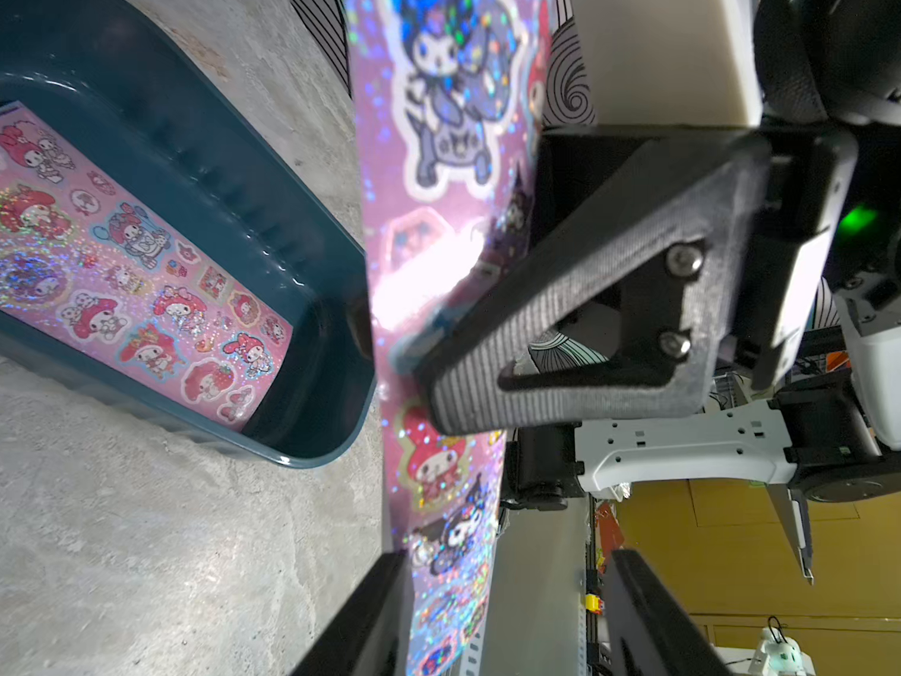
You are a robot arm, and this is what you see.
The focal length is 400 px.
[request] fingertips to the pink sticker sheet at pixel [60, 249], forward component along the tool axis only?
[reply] Roughly 13.3 cm
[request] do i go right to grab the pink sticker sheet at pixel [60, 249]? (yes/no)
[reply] No
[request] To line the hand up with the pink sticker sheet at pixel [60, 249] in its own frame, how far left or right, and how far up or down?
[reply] Left: 22.2 cm; up: 3.6 cm
